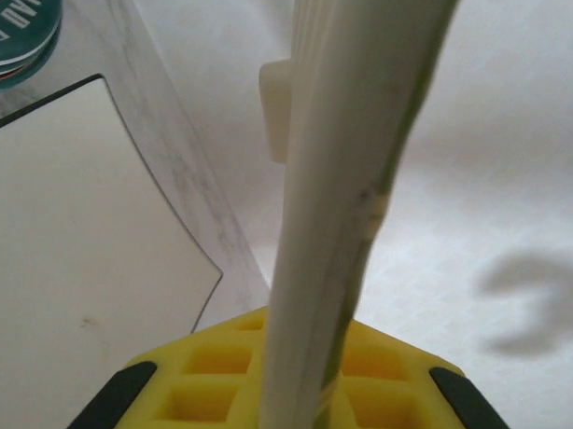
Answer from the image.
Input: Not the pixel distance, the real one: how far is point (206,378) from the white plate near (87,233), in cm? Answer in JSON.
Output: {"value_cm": 23.6}
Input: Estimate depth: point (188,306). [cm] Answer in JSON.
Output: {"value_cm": 35.2}
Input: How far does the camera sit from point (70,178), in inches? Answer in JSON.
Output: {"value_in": 10.0}
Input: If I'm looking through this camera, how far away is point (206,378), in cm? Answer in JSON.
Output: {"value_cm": 6.1}
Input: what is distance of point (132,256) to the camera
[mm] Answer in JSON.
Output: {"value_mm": 297}
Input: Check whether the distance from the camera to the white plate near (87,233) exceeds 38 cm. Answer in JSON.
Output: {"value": false}
